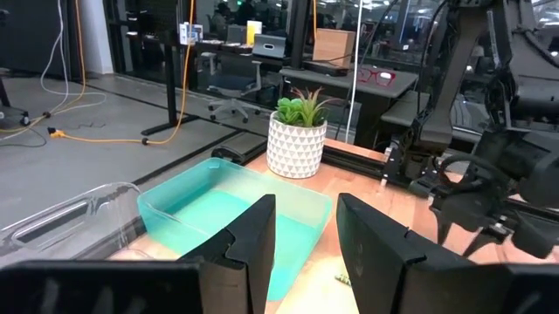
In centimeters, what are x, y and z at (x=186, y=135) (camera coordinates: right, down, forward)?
(-107.8, -27.6, 318.8)

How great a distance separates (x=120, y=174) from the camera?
232.9cm

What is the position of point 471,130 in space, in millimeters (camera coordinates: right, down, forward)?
(604, -95, 895)

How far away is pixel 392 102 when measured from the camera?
1.03m

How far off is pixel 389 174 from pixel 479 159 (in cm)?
29.6

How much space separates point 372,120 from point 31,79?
569.4 centimetres

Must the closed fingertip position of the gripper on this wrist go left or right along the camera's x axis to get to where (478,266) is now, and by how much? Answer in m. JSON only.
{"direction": "right", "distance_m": 0.019}

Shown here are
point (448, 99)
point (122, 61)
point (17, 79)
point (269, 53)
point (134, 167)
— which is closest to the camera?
point (448, 99)

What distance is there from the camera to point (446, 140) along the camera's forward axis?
1.904ft

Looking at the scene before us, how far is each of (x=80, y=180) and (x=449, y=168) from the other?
8.154ft

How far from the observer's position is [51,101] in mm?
3705

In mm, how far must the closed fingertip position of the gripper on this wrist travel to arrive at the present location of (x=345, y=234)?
20

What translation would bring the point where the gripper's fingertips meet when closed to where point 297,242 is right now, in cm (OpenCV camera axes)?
(1.5, 11.7, 36.0)

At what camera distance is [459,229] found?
1.786 feet

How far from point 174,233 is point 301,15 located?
38.83 inches

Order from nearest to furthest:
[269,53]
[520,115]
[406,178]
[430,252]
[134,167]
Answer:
[430,252]
[520,115]
[406,178]
[269,53]
[134,167]

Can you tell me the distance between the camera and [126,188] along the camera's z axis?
1.254ft

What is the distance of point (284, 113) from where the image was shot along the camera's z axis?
0.64 metres

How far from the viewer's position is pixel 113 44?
4.97 metres

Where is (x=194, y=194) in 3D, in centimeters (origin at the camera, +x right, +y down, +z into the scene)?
(-16.5, 6.6, 53.3)

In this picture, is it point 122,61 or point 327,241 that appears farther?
point 122,61

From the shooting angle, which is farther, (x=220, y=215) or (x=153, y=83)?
(x=153, y=83)

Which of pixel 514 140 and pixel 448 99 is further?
pixel 448 99

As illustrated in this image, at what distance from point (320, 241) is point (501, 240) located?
261 mm

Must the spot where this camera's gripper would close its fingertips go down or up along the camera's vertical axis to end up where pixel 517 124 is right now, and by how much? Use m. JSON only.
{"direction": "up", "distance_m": 0.064}

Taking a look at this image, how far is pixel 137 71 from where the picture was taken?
5.24 meters

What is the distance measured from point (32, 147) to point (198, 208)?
117.72 inches
